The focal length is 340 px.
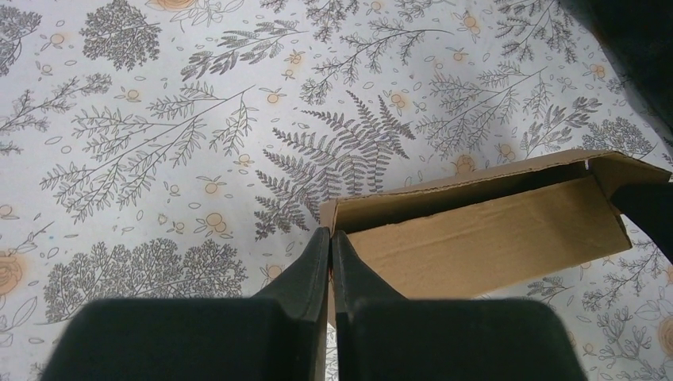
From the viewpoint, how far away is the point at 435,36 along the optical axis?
1.045 ft

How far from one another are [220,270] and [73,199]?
0.381 feet

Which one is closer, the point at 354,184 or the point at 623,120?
the point at 354,184

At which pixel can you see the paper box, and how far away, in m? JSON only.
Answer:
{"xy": [492, 234], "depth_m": 0.184}

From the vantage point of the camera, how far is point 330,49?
0.30 metres

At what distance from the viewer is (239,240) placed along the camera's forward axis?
0.836 feet

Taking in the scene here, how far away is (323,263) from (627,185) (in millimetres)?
189

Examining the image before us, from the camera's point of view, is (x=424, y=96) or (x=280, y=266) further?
(x=424, y=96)

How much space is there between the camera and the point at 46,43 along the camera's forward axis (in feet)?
0.86

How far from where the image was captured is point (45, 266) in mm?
231

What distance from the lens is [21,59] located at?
0.26m

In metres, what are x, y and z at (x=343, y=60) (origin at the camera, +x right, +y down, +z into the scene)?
(0.004, -0.117, 0.298)

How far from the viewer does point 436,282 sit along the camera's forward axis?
0.17 meters

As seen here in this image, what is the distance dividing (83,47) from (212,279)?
20.8cm

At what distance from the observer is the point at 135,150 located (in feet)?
0.84

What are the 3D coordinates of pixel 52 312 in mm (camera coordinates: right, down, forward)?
(-192, 79, 227)

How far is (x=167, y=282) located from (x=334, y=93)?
19.6 centimetres
